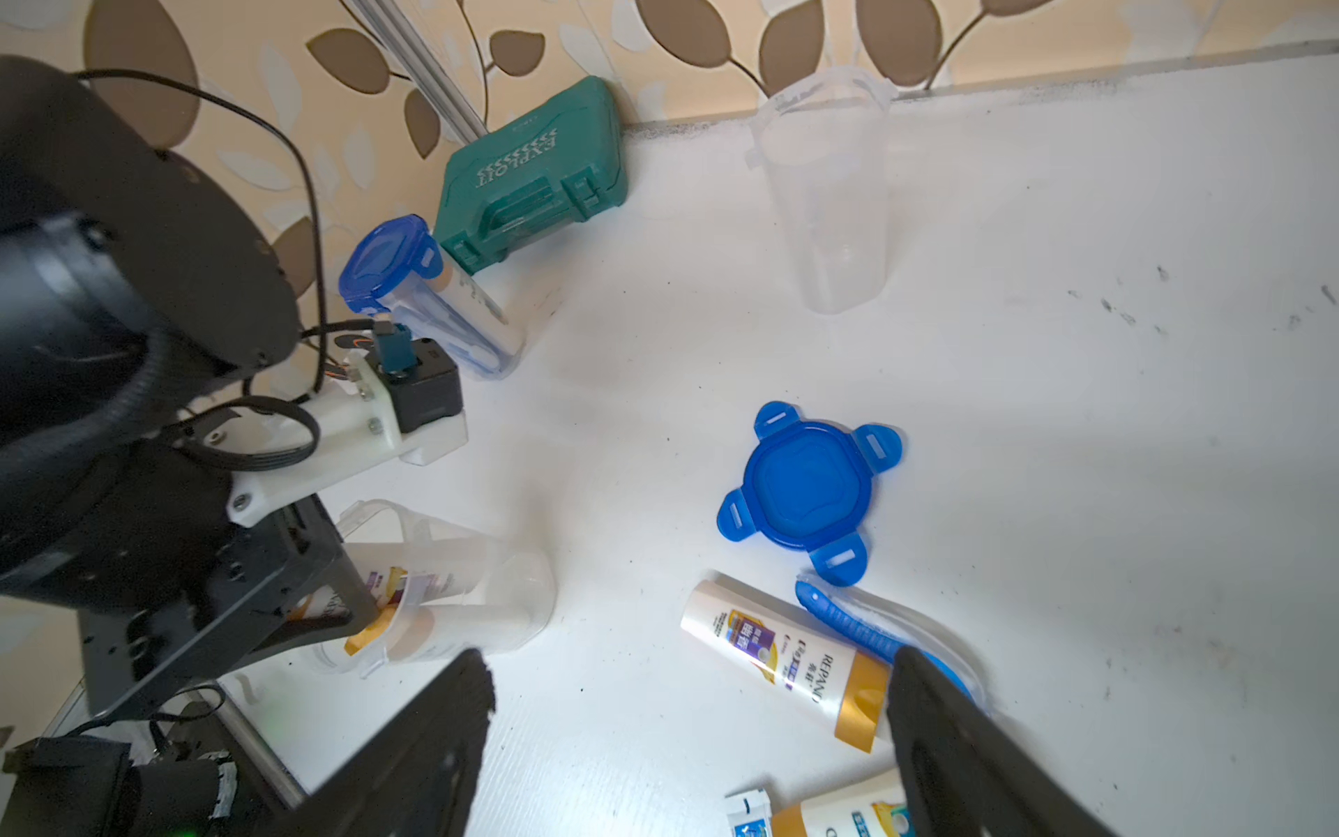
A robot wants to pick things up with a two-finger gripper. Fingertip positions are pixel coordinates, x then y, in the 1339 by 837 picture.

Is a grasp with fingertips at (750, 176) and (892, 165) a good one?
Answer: Yes

